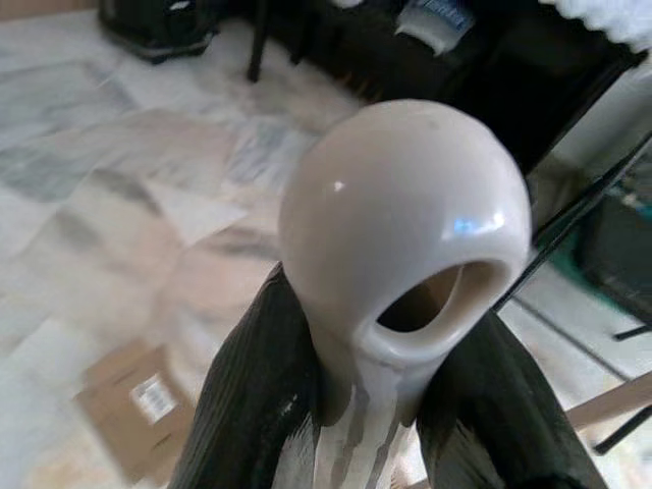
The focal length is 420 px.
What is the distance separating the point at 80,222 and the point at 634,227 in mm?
1299

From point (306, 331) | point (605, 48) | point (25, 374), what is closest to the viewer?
point (306, 331)

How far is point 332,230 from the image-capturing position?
0.187 feet

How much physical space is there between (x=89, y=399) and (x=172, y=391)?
145 mm

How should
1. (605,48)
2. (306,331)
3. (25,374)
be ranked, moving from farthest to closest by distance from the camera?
(605,48), (25,374), (306,331)

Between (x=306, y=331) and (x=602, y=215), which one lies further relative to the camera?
(x=602, y=215)

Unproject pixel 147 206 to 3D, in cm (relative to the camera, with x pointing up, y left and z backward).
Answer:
(9.5, 45.8, -105.0)

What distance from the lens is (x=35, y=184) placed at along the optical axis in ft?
3.251

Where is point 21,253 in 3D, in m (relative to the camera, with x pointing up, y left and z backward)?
(-0.021, 0.660, -0.892)

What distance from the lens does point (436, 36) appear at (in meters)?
1.077

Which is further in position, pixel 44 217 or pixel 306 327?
pixel 44 217

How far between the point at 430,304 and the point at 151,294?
3.145ft

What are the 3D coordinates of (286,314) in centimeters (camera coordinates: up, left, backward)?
(-1.1, 0.6, -6.5)

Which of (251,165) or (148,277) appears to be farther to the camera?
(251,165)

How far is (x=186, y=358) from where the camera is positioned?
869mm

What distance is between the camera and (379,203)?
0.055 m

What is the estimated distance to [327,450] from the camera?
8.4 cm

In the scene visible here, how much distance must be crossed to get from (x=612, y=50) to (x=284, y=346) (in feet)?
4.158

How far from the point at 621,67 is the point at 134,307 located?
126.5cm

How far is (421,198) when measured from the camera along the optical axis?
54 millimetres

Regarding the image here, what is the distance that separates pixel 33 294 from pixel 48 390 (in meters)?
0.204

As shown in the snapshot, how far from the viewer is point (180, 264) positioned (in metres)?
0.984

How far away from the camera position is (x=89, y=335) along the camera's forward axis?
846mm
